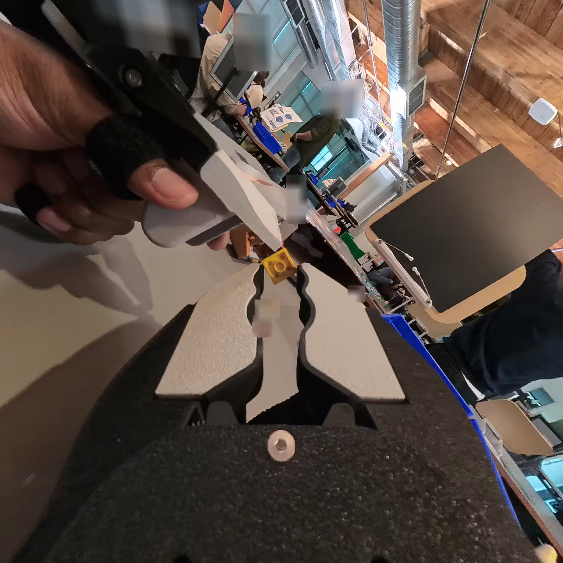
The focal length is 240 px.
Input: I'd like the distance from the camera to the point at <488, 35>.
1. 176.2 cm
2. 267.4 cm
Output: 2
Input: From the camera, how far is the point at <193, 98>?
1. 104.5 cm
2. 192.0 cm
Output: 2
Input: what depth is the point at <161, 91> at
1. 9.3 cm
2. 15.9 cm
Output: 1
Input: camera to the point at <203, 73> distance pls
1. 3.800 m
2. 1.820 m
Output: 2
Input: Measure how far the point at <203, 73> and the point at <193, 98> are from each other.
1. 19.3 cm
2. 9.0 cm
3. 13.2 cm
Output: 1
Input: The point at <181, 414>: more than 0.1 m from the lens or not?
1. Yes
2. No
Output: 2
